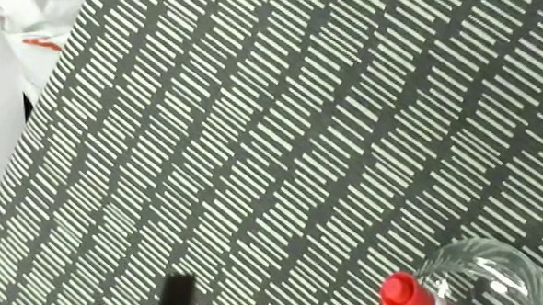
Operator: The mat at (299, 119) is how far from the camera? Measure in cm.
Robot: 42.5 cm
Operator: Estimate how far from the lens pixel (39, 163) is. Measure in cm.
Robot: 50.5 cm
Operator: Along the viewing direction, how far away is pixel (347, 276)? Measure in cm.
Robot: 41.8 cm
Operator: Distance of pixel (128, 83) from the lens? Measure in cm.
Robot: 47.0 cm
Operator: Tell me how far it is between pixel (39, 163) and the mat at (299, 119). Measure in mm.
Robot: 211 mm
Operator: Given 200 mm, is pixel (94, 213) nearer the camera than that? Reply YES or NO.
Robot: NO
